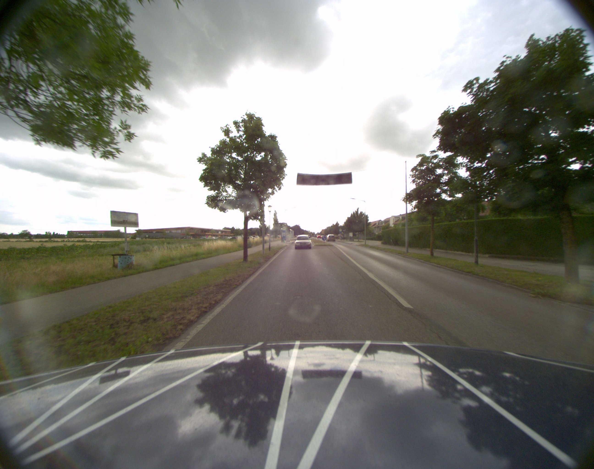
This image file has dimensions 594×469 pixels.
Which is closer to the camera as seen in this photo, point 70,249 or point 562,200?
point 562,200

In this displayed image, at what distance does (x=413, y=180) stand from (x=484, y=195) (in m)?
5.61

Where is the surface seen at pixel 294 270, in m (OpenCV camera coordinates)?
(-0.17, 1.54, 9.51)

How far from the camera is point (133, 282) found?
312 inches

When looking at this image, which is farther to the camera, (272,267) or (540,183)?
(272,267)

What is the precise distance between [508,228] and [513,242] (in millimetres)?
763

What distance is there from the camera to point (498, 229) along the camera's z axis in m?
11.7

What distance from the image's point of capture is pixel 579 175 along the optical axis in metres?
5.08

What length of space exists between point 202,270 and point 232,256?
6367mm

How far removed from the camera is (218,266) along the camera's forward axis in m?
11.6

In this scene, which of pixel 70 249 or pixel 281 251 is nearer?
pixel 281 251

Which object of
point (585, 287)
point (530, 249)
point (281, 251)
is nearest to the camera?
point (585, 287)

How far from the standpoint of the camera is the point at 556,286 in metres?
5.73

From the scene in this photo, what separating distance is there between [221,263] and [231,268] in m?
3.21

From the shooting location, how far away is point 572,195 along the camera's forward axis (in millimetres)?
5236

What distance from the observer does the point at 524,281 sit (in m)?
6.52

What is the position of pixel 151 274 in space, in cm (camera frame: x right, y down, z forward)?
(-672, 174, 956)

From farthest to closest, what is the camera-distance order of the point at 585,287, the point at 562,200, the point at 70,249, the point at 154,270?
the point at 70,249 > the point at 154,270 > the point at 585,287 > the point at 562,200

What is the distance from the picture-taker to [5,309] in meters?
5.12

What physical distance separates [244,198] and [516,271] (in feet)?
40.4

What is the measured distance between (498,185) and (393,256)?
839 cm

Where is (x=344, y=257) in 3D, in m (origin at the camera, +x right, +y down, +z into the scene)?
(3.18, 1.41, 14.33)

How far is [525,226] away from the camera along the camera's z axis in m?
10.9
